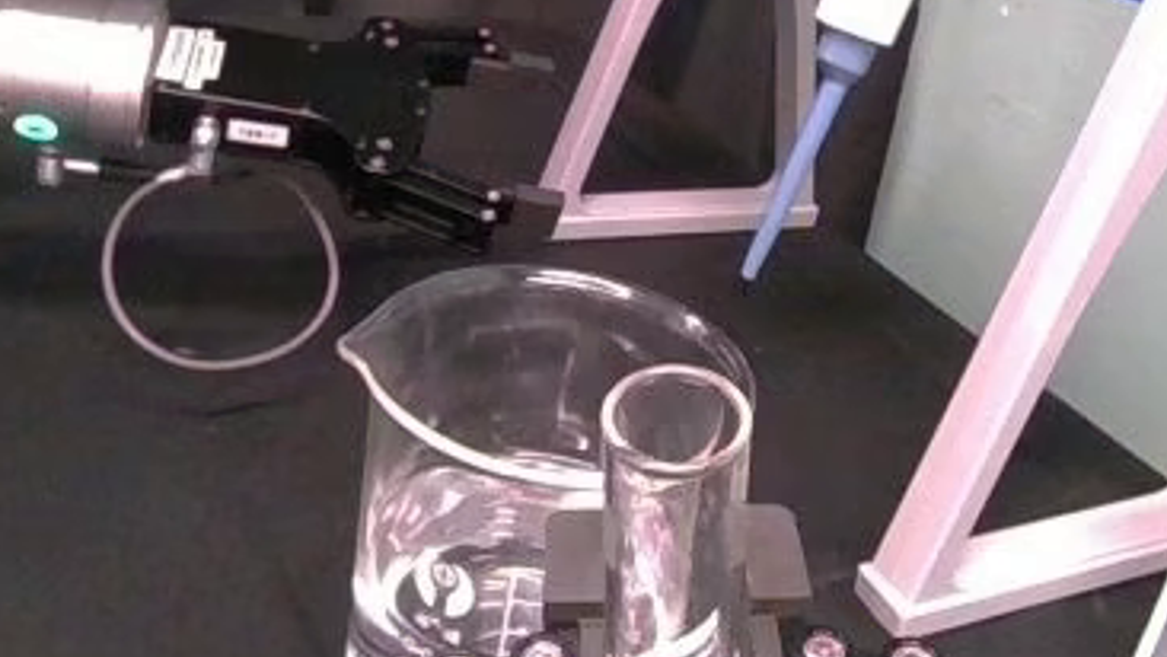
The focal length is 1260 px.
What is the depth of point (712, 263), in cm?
64.0
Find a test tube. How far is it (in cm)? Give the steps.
Position in the image: (674, 422)
Edges: (607, 583), (744, 583)
Size in the image = 744 - 607 = 137 px
Actual size ≈ 1.5 cm
Distance = focal length × actual size / size in the image = 1260 × 1.5 / 137 = 13.8 cm
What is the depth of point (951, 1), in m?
1.004
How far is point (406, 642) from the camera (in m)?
0.287
